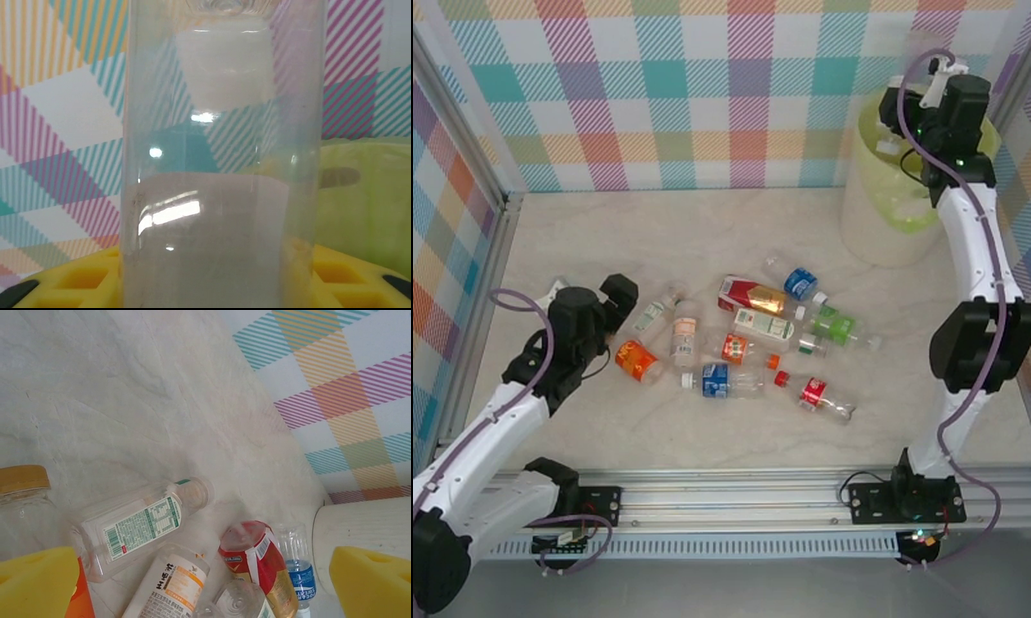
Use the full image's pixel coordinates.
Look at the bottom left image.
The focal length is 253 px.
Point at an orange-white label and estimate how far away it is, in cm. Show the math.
Location: (166, 587)
Edges: (154, 584), (195, 603)
Size in the image = sqrt((195 - 154)^2 + (603 - 584)^2) = 45 px
Physical size: about 4.3 cm
Depth = focal length * physical size / size in the image = 253 * 4.3 / 45 = 24.2 cm
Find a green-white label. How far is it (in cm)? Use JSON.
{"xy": [138, 528], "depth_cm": 20.5}
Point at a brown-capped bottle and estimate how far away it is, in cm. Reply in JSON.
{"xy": [22, 496], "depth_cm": 17.0}
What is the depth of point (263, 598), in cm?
29.8
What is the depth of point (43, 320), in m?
0.23
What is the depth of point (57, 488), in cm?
22.0
